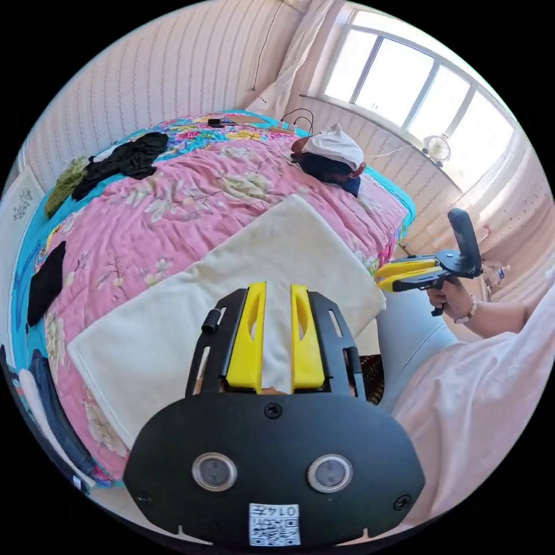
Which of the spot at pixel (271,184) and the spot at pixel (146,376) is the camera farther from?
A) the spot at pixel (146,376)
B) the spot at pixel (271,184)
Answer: B
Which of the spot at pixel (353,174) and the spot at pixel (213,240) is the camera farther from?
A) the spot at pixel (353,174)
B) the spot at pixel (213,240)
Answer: A
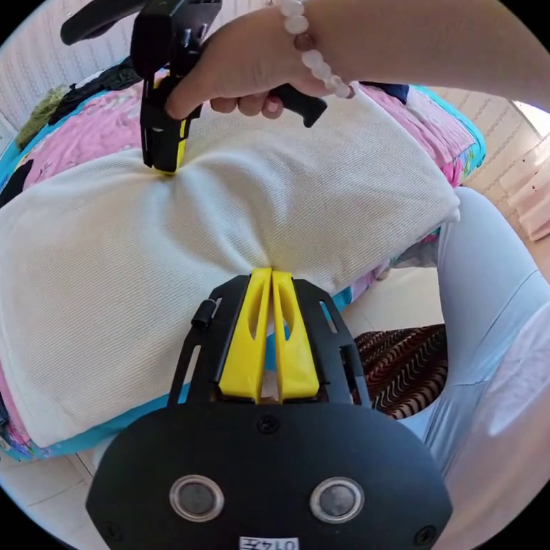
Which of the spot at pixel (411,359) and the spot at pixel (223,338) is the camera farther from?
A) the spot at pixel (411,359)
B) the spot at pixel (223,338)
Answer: A
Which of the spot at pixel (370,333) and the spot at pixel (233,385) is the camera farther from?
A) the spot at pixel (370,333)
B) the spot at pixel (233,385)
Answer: A
